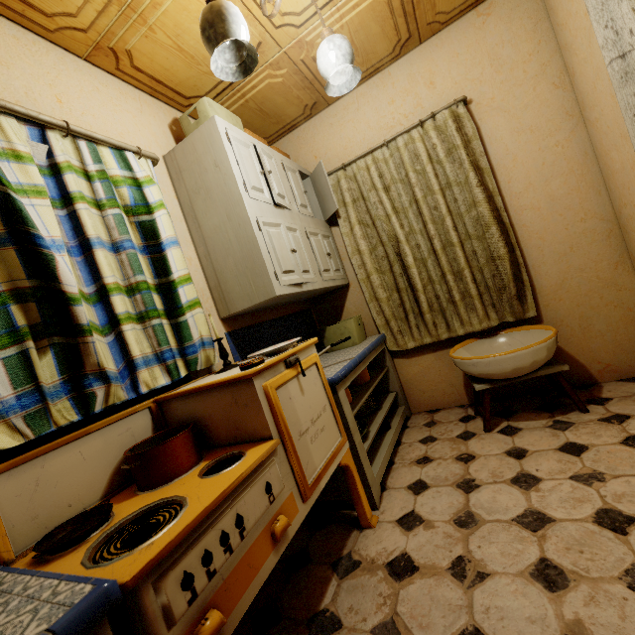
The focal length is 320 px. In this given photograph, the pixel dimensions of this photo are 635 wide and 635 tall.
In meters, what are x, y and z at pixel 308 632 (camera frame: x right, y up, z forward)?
(-0.04, -1.25, 1.25)

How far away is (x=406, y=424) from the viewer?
2809 mm

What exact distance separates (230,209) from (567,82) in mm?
2462

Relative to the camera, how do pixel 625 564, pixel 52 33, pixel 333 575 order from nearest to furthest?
pixel 625 564
pixel 333 575
pixel 52 33

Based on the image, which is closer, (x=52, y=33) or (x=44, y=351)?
(x=44, y=351)

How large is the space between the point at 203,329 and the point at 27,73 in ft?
4.67

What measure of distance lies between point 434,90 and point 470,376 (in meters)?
2.27

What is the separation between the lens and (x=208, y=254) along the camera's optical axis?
2027 millimetres

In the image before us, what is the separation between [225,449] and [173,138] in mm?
2090

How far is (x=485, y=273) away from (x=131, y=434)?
255 centimetres

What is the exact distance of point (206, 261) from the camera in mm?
2041

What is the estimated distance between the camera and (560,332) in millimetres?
2426

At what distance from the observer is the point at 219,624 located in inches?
31.9

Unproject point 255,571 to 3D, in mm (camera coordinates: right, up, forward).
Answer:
(-192, -786, 981)

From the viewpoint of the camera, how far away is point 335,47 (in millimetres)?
1565

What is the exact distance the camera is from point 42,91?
150 cm

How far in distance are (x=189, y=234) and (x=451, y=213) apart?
1.97 meters

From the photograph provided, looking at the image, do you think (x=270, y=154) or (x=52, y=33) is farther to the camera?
(x=270, y=154)

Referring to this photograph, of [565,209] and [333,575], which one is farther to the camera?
[565,209]

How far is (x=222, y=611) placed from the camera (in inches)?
33.6

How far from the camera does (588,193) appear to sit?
87.9 inches

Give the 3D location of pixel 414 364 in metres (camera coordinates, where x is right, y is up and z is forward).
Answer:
(0.89, -0.43, 2.92)

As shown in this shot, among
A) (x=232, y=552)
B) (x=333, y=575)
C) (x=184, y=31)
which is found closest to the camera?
(x=232, y=552)
